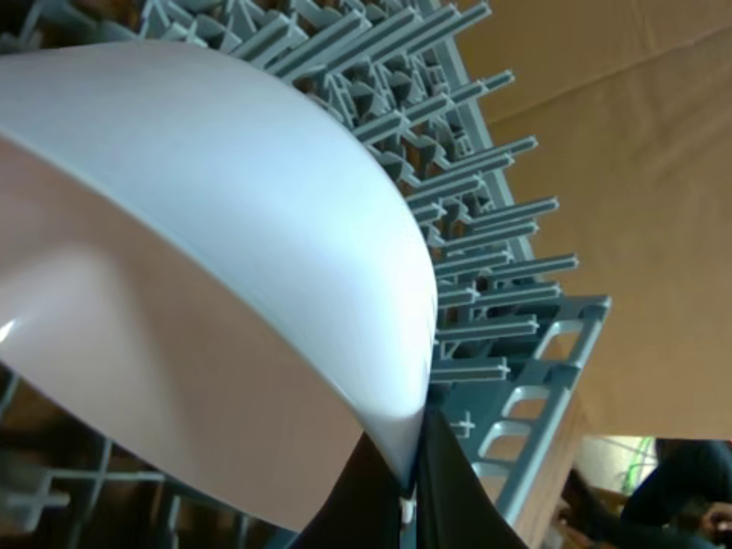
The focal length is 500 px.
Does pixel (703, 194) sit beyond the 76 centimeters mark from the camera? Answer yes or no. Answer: No
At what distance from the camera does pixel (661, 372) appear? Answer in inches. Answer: Around 20.4 inches
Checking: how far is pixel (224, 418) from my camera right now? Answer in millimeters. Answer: Around 145 millimeters
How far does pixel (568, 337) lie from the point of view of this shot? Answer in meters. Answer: Around 0.426 meters
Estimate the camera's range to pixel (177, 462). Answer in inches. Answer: Around 5.8 inches
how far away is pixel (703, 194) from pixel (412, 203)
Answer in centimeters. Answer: Around 27.2 centimeters
